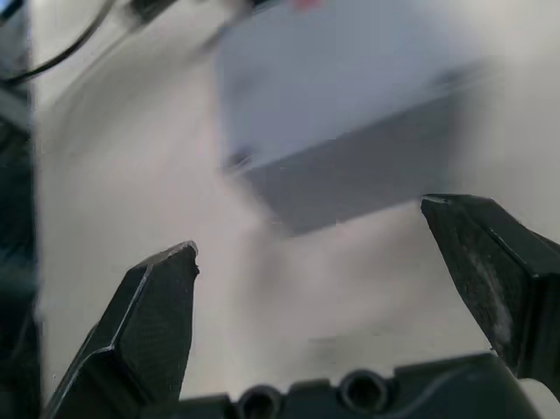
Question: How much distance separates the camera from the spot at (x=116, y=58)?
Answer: The spot at (x=116, y=58) sits about 9.1 inches away.

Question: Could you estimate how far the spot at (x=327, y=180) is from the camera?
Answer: Close to 4.2 inches.

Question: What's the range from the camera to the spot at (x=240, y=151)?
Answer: The depth is 3.9 inches.

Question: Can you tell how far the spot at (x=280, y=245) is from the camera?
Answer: That's 5.5 inches.

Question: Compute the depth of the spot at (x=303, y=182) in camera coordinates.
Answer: Roughly 4.1 inches.

